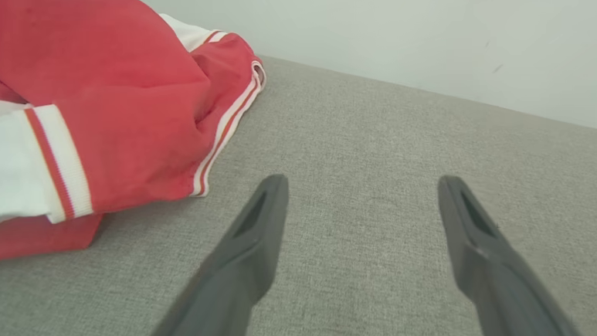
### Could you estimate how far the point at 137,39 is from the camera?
28.6 cm.

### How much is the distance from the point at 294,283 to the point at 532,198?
20.6 cm.

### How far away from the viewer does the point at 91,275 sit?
20.4 cm.

